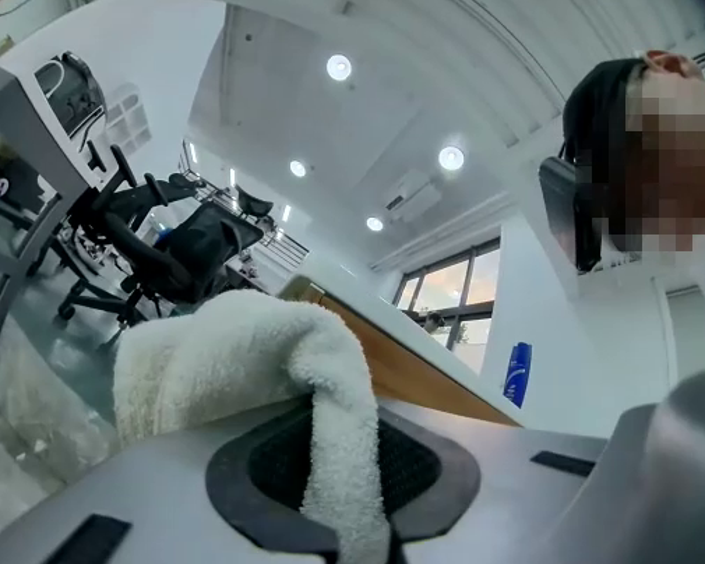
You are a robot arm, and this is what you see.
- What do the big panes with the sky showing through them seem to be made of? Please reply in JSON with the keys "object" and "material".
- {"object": "window panes", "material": "glass"}
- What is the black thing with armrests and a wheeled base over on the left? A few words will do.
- A black office chair
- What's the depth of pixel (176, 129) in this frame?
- roughly 8.7 ft
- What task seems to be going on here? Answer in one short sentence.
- A gripper seems to be picking up or moving a white towel.
